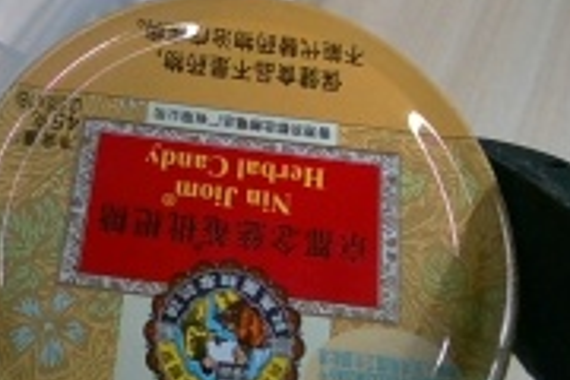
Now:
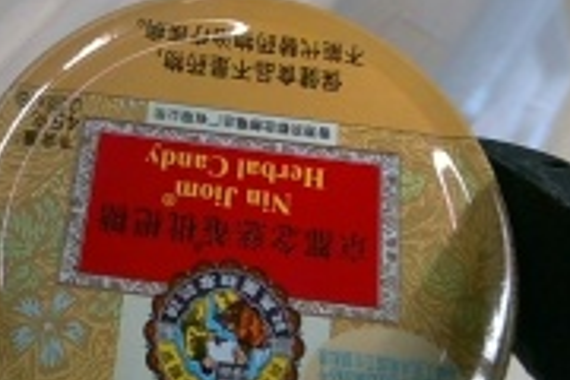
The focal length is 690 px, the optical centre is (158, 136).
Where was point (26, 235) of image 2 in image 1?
moved
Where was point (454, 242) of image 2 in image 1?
moved
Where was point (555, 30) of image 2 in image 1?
out of view
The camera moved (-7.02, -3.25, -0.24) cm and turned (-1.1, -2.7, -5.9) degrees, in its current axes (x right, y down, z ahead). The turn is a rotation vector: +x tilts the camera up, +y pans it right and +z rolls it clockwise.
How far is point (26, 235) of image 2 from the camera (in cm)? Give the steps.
In image 1: it moved, so can't triangulate
Depth ≈ 7.7 cm
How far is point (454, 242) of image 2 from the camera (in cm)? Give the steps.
In image 1: it moved, so can't triangulate
Depth ≈ 7.8 cm
